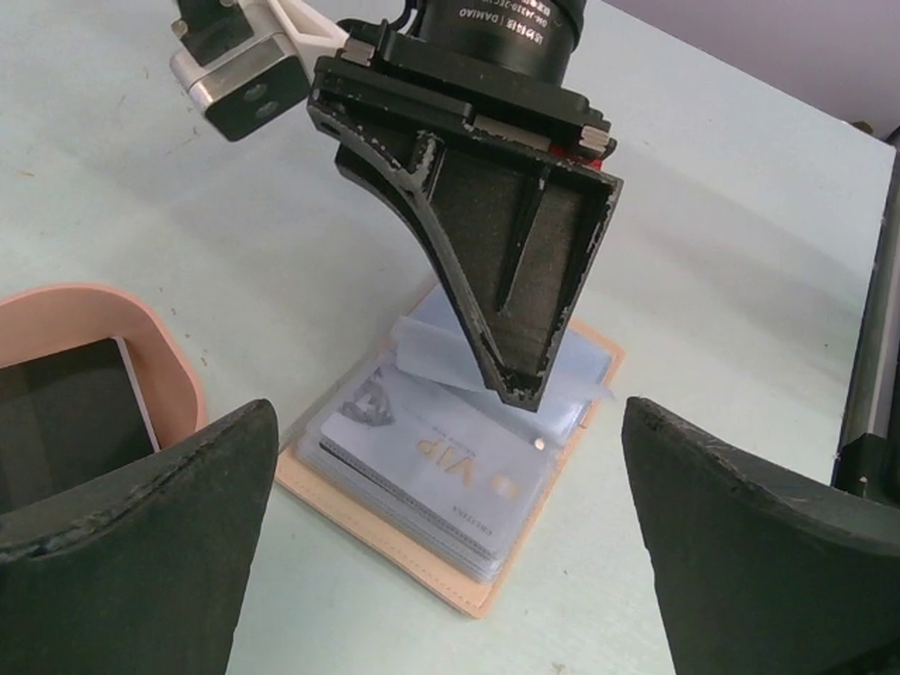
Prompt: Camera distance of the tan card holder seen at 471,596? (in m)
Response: Roughly 0.233 m

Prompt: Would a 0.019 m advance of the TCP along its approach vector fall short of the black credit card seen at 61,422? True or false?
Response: True

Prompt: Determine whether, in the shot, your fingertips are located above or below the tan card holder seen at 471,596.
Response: Above

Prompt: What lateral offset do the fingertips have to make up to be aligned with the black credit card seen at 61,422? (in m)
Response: 0.150 m to the left

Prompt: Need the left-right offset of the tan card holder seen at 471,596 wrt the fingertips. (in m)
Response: 0.008 m to the right

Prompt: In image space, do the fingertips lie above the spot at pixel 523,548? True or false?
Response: True

